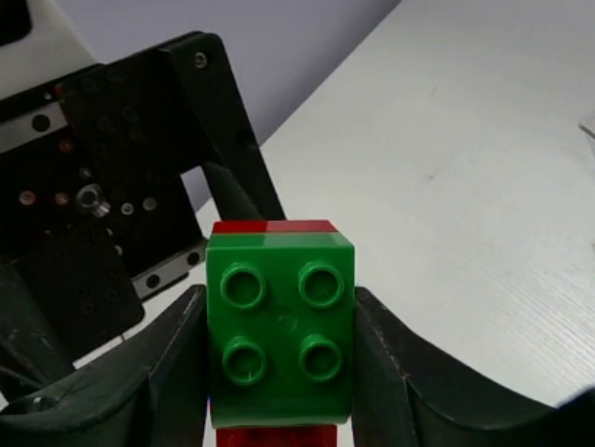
(1) Please report the distance between the lens and the spot at 47,273. Give it in cm. Format: JSON
Solution: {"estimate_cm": 20.2}
(2) Say the depth of the spot at 350,12. Give it in cm. Format: JSON
Solution: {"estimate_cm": 85.9}
(3) Which one is more distant from the lens: the spot at 257,406 or the spot at 178,269? Format: JSON
Solution: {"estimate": "spot at 178,269"}
(4) Range to the spot at 169,21 in cm? Format: JSON
Solution: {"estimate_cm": 74.1}
(5) What's the distance from my viewpoint to the spot at 199,387 in cm? Format: JSON
Solution: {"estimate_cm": 11.7}
(6) Compute the depth of the spot at 457,294 in camera coordinates. Give it in cm. Format: JSON
Solution: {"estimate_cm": 53.2}
(7) The spot at 257,406 from the spot at 457,294, distance in cm? Format: JSON
Solution: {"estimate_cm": 43.6}
